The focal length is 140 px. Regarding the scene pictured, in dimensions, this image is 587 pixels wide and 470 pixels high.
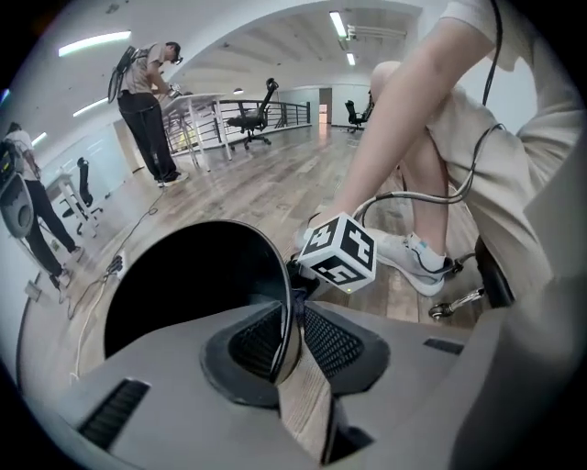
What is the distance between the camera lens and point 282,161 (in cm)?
118.5

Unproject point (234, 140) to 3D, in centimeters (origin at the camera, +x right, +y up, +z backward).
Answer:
(-118.4, 186.7, -229.8)

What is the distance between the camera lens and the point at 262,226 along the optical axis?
55.0cm

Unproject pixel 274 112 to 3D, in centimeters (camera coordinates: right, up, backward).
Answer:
(-58.2, 364.3, -328.3)

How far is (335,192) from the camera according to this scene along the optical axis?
714 millimetres

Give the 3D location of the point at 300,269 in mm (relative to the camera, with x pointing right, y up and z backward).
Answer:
(10, -57, -229)

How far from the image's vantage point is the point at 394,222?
528 millimetres

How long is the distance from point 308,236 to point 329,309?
0.125m

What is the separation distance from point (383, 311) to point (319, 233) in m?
0.299

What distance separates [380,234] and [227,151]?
191.2cm

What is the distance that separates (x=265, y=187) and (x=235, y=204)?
0.215m

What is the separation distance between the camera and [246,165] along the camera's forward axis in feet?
3.892

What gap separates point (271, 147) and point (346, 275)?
80.24 inches

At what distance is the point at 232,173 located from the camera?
3.535 feet

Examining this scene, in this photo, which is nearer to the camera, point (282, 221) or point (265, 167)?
point (282, 221)

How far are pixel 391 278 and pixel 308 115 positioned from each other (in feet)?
17.943

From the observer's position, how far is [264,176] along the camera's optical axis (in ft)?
3.061

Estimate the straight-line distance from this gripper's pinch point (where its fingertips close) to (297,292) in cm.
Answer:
15.7

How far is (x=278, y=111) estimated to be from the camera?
3334mm

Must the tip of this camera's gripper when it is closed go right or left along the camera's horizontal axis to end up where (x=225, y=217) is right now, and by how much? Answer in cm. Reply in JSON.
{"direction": "left", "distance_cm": 34.0}

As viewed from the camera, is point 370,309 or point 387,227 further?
point 387,227

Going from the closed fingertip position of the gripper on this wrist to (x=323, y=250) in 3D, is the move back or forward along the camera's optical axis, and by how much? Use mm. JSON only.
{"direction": "forward", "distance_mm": 37}

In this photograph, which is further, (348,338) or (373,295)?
(373,295)

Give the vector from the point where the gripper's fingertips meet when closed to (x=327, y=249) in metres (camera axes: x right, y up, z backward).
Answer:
(0.026, 0.039, -0.029)

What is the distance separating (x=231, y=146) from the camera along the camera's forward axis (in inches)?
77.94

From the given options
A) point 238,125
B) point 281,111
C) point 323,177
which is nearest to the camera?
point 323,177

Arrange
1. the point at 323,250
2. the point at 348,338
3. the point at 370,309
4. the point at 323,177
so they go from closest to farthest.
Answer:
the point at 348,338 → the point at 323,250 → the point at 370,309 → the point at 323,177
